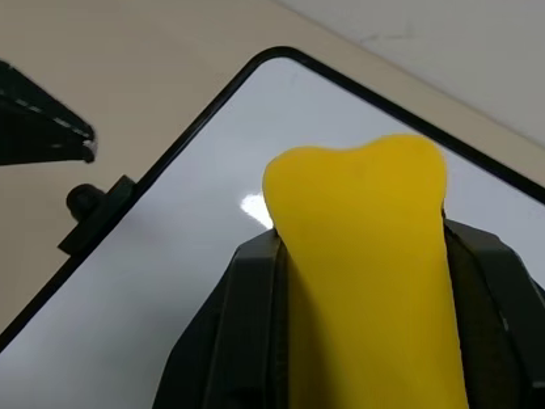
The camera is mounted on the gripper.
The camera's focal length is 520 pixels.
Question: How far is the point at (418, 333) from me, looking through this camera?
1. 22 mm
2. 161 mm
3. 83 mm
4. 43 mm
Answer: 3

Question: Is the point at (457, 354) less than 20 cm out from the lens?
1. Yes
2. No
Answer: 1

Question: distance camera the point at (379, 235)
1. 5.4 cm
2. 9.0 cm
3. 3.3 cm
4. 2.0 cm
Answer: 2

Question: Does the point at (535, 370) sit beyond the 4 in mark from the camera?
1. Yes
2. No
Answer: 2

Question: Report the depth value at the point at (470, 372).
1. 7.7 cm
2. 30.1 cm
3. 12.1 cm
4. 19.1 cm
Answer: 1

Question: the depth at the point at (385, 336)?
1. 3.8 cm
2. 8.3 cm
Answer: 2

